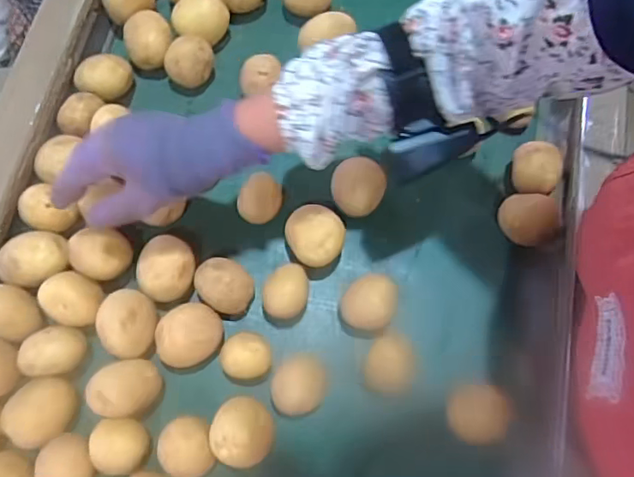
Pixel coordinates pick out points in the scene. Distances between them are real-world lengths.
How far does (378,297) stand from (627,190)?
0.744ft

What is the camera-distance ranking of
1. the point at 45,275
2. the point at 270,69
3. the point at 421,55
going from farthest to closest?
the point at 270,69 → the point at 45,275 → the point at 421,55

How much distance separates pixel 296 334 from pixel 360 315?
79 millimetres

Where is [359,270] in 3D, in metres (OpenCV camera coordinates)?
(0.042, 0.032, 0.521)

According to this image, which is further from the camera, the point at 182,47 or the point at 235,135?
the point at 182,47

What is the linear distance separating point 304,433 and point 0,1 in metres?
0.520

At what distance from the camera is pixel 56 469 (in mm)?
423

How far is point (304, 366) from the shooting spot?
0.453m

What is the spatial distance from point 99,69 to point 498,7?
390mm

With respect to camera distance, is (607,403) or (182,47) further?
(182,47)

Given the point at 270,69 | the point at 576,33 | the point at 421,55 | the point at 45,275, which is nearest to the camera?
the point at 576,33

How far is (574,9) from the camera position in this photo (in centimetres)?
28.6

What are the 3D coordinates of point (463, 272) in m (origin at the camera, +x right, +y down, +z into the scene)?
(0.145, 0.033, 0.525)

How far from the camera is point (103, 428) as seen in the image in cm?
43.3

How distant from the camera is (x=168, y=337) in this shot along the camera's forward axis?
450 millimetres

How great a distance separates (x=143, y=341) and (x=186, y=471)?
0.362ft

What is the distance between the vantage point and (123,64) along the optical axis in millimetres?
544

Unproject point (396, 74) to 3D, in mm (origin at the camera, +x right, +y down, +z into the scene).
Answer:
(55, -113, 367)

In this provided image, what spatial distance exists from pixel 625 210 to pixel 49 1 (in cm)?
53.5

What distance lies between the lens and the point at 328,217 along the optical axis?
477 mm

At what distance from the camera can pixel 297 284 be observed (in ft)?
1.591

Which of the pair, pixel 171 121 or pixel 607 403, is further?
pixel 171 121

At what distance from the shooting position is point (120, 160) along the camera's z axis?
1.248 ft
